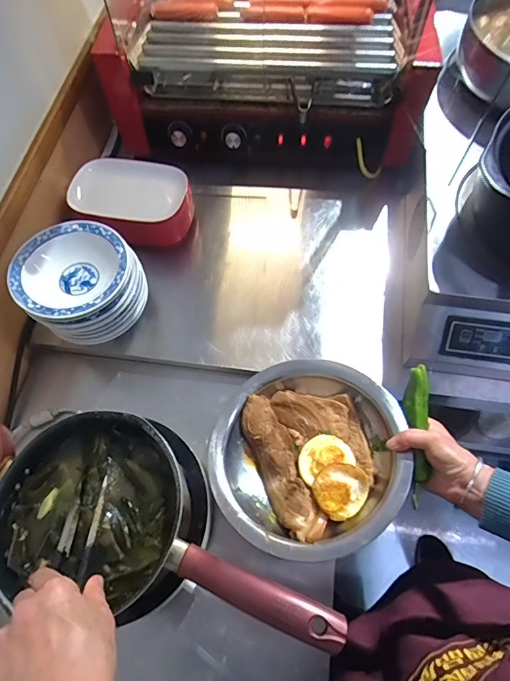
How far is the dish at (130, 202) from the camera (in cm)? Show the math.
Edges: (66, 192), (194, 211)
Real span ≈ 23.3 cm
Apparent span = √((194 - 66)² + (211 - 192)²) = 129 px
Focal length ≈ 410 px
Depth = focal length · real span / apparent span = 410 · 23.3 / 129 = 74.1 cm
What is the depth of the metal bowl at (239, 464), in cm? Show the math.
Edges: (207, 460), (413, 460)
Real span ≈ 28.3 cm
Apparent span = 413 - 207 = 206 px
Depth = focal length · real span / apparent span = 410 · 28.3 / 206 = 56.3 cm
